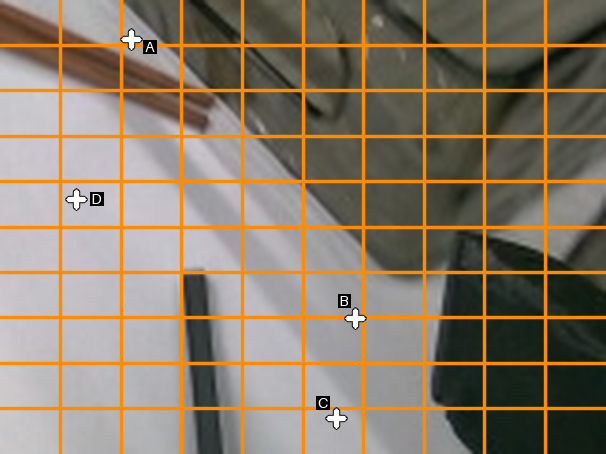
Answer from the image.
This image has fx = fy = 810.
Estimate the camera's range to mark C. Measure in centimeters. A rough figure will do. ~20cm
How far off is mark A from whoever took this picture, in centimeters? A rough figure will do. ~26cm
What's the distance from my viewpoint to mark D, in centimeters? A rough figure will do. ~22cm
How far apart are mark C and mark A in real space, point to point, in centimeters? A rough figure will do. ~14cm
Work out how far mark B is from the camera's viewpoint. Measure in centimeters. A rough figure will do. ~21cm
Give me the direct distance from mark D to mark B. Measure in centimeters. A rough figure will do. ~8cm
